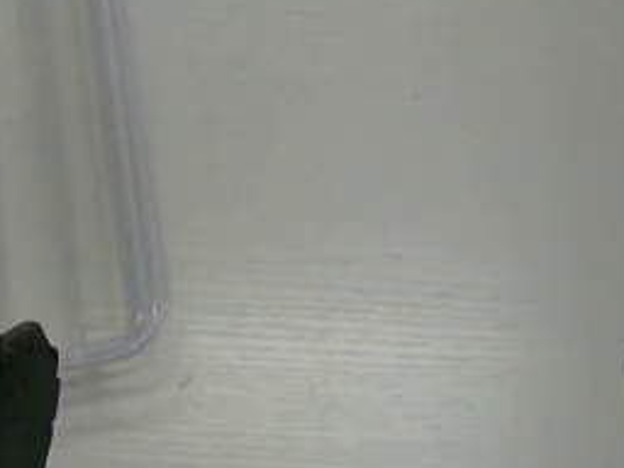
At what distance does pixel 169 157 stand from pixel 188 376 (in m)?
0.098

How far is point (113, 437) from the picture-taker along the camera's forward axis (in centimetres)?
40.0

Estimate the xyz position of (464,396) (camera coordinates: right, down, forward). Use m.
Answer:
(0.067, 0.070, 0.419)

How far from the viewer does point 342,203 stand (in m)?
0.436

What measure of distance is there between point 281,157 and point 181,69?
62 mm

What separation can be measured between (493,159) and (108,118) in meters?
0.178

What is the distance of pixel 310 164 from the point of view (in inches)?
17.26

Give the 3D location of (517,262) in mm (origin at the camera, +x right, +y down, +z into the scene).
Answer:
(95, 13, 437)

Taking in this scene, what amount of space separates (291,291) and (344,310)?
25 mm

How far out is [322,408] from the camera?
0.411 m

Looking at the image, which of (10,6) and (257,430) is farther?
(10,6)

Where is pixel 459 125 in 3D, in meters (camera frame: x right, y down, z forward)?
(0.070, -0.052, 0.451)

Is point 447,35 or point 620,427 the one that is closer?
point 620,427

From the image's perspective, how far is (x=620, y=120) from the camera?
0.461 metres

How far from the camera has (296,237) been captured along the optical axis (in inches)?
16.90

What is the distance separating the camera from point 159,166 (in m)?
0.430

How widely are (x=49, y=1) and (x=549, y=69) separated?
240 mm

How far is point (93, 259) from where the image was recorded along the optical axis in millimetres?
417

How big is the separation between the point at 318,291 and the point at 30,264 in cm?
12.3

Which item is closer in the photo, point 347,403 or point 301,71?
point 347,403

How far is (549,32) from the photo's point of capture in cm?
46.9
